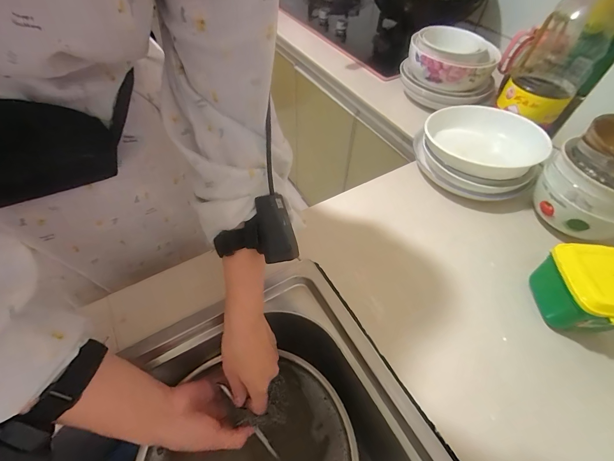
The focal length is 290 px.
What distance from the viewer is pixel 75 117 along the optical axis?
32.5 centimetres

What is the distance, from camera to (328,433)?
0.40 meters

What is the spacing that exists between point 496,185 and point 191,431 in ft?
1.79

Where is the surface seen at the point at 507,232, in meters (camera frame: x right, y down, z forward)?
(0.332, 0.004, 0.487)

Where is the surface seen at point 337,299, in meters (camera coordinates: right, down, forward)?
(0.042, 0.095, 0.407)

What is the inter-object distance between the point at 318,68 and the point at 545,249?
0.70 meters

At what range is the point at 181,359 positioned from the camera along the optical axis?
1.438 ft

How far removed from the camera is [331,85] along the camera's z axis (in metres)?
0.83

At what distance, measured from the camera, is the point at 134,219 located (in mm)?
399

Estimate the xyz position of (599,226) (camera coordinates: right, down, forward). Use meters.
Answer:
(0.415, -0.006, 0.418)

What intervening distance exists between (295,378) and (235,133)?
352 millimetres

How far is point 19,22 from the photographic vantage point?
18.0 centimetres

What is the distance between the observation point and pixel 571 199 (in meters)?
0.42

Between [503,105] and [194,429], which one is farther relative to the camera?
[503,105]

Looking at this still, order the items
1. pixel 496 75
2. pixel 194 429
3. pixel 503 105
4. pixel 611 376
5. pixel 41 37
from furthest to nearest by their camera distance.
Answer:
pixel 496 75 > pixel 503 105 > pixel 611 376 > pixel 194 429 > pixel 41 37

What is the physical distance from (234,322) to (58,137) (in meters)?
0.28

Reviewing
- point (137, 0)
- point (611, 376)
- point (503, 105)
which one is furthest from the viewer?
point (503, 105)

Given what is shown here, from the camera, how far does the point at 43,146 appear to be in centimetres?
31.7

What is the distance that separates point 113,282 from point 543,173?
69.1cm

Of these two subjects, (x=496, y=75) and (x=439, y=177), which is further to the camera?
(x=496, y=75)

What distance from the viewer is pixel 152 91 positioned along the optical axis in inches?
13.69

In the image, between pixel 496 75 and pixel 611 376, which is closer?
pixel 611 376

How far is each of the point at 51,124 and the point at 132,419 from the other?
31.8cm
